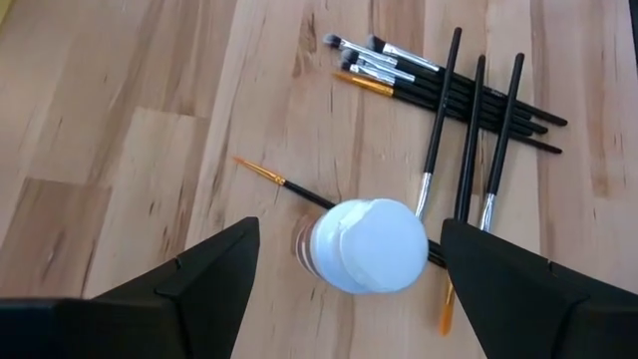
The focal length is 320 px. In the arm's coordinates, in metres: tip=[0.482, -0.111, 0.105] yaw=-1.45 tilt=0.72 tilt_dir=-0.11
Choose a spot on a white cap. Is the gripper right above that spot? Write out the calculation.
White cap: pixel (371, 244)
Where the gripper would land: (350, 238)
Error right in the picture: about 0.000 m
Error up in the picture: about -0.005 m
Picture right, in the arm's axes = (cos(yaw), sin(yaw)) = (cos(-1.45), sin(-1.45)) = (0.121, -0.993)
Picture up, in the arm's axes = (-sin(yaw), cos(yaw)) = (0.993, 0.121)
Move = error right * picture right + error up * picture up = 0.000 * (0.121, -0.993) + (-0.005) * (0.993, 0.121) = (-0.005, -0.001) m
Target = tip + move = (0.482, -0.111) + (-0.005, -0.001) = (0.477, -0.112) m
Distance to move = sqrt((-0.005)^2 + (-0.001)^2) = 0.005 m
Lined up (within 0.02 m)? 0.005 < 0.02, so yes
